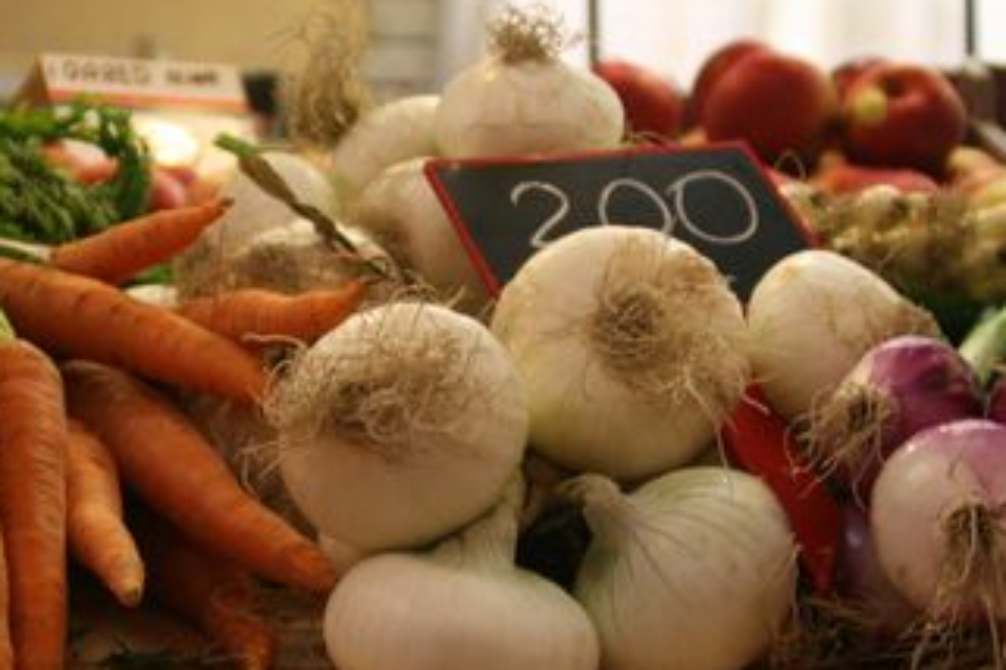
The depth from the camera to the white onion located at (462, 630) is 1.13 m.
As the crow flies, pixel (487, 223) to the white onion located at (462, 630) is 0.31 m.
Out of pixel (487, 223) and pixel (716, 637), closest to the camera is pixel (716, 637).
